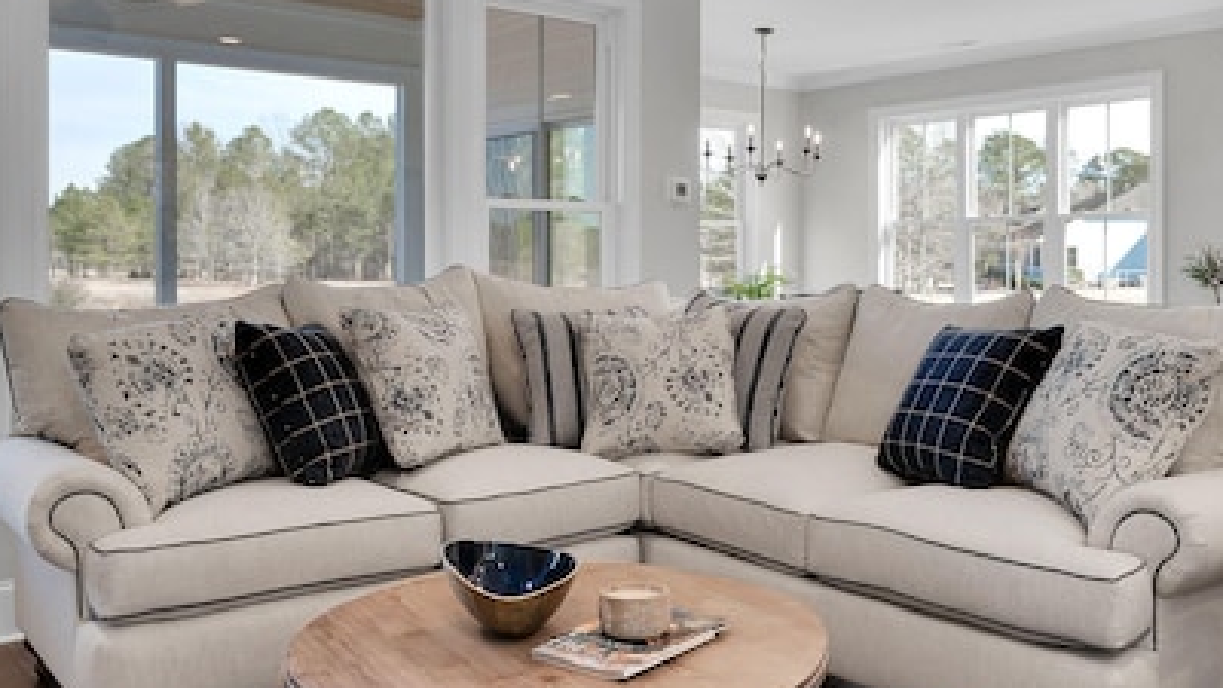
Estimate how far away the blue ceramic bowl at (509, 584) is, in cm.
201.4
